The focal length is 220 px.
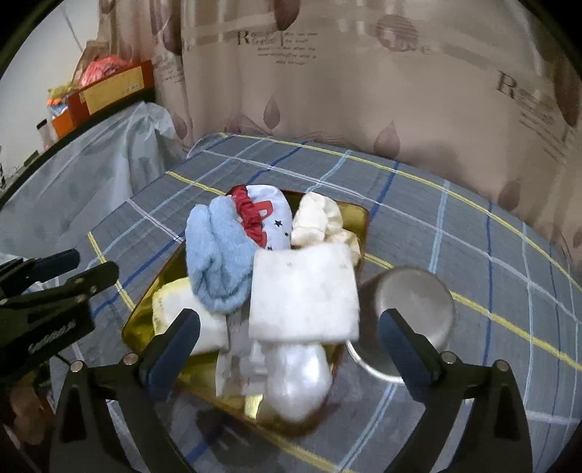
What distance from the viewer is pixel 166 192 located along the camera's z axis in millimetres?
372

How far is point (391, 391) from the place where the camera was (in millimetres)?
154

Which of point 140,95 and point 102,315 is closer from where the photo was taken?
point 102,315

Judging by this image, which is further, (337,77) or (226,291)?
(337,77)

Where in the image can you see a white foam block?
[303,292]

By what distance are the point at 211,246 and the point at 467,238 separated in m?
0.35

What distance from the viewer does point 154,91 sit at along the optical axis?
1.946 feet

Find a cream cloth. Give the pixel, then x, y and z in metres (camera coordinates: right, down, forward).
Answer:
(320, 222), at (0.030, -0.024, 0.216)

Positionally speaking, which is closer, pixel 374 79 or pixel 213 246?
pixel 213 246

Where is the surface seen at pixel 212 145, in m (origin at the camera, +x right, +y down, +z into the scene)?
(-0.197, -0.259, 0.506)

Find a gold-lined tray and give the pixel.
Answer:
(144, 327)

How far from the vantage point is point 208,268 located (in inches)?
6.03

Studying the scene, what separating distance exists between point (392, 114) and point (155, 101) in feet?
2.79

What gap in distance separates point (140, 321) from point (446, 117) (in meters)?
0.52

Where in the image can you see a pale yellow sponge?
(179, 306)

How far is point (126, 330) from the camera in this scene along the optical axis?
14.8 cm

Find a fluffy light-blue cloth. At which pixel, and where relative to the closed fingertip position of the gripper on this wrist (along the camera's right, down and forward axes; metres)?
(218,261), offset (-0.052, -0.026, 0.023)

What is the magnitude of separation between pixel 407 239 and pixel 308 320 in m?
0.21

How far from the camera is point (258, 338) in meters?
0.13

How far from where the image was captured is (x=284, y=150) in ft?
1.48

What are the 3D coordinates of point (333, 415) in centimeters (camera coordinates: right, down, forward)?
(3.7, 14.0, 14.5)

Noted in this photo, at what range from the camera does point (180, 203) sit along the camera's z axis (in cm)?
34.5

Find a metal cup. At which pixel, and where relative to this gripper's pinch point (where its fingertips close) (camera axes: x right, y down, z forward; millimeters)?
(411, 313), offset (102, 20, 35)
